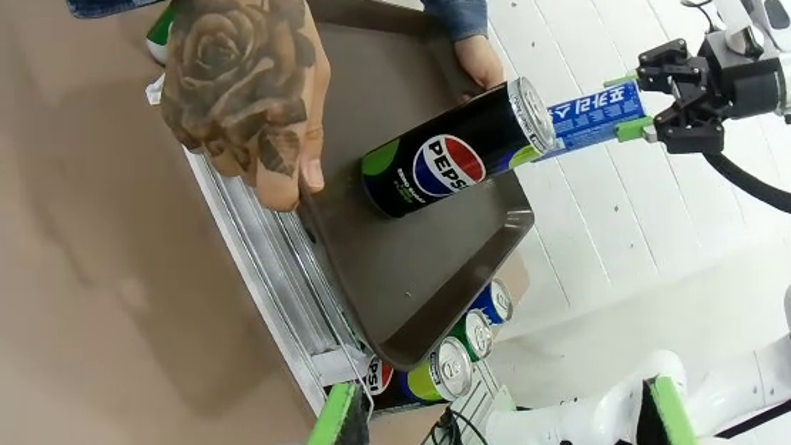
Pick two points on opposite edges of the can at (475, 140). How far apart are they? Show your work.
Real size ≈ 14.9 cm
Opposite edges: (367, 190), (544, 109)
Size in the image = √((544 − 367)² + (190 − 109)²) = 195 px
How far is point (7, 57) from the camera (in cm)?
30.5
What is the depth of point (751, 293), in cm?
157.5
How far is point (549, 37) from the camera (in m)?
1.708
